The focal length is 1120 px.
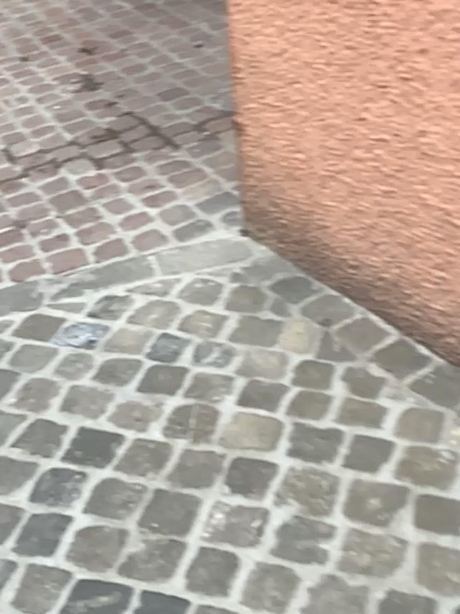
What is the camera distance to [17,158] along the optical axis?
325cm

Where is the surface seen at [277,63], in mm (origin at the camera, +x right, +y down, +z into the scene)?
(100, -513, 2322)

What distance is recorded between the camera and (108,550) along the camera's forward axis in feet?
6.27

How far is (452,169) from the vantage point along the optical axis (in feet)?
6.56

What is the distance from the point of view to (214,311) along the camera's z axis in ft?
7.98

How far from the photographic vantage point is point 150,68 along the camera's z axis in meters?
3.80

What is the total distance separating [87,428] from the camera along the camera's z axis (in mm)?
2167

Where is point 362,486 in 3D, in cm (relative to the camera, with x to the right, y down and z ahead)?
(23, 31, 197)

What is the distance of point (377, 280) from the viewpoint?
2.31 metres

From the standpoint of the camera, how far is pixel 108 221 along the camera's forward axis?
282cm

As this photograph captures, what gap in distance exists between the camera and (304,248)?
2.50m
